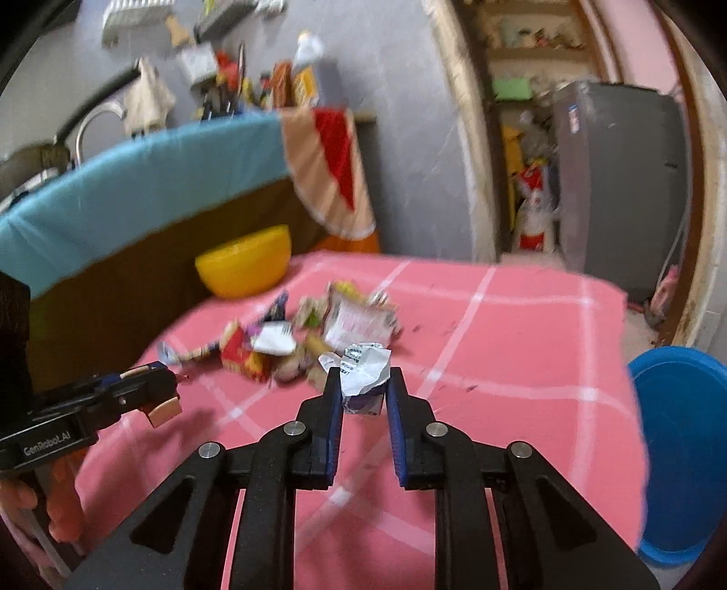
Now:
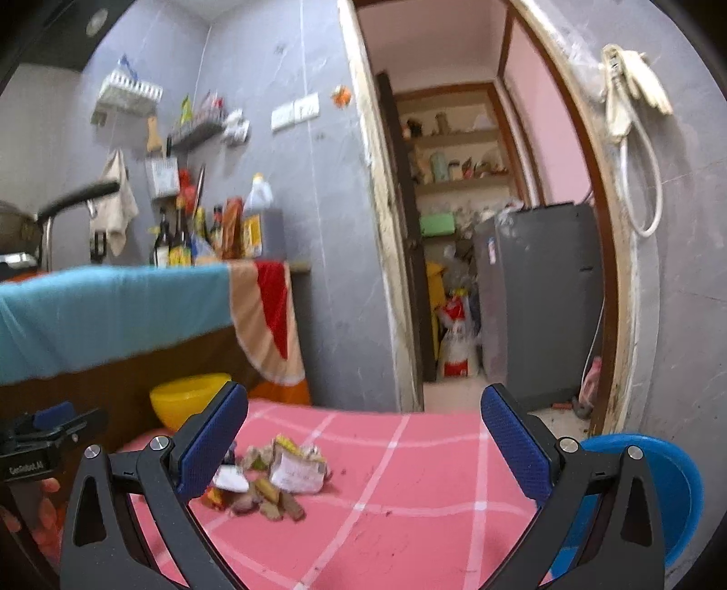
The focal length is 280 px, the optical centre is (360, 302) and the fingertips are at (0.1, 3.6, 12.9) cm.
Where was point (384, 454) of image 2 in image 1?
[467, 309]
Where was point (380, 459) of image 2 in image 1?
[462, 313]
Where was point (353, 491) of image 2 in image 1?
[427, 354]
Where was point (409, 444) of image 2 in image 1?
[497, 300]
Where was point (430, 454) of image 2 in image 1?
[522, 314]
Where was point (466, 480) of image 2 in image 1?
[569, 354]
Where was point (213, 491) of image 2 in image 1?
[253, 357]
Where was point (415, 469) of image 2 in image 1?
[505, 331]
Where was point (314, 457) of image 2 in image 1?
[380, 305]
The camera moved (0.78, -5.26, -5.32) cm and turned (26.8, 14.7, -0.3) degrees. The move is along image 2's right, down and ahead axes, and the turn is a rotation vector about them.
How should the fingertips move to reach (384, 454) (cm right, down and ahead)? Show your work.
Match in image 1: (467, 309)
Lens distortion: too large to triangulate
Depth by eye ≈ 28.2 cm
Right of the camera ≈ 2.7 cm
Down from the camera ≈ 17.2 cm
From the fingertips = (right, down, depth) - fingertips = (2.7, 17.2, 28.2) - (0.1, 3.6, 12.9) = (2.6, 13.6, 15.3) cm
Would closing now pinch that exact spot? no
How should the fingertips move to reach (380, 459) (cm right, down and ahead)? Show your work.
Match in image 1: (462, 313)
Lens distortion: too large to triangulate
Depth by eye ≈ 27.5 cm
Right of the camera ≈ 2.2 cm
Down from the camera ≈ 17.3 cm
From the fingertips = (right, down, depth) - fingertips = (2.2, 17.3, 27.5) - (0.1, 3.6, 12.9) = (2.1, 13.7, 14.6) cm
Would closing now pinch that exact spot? no
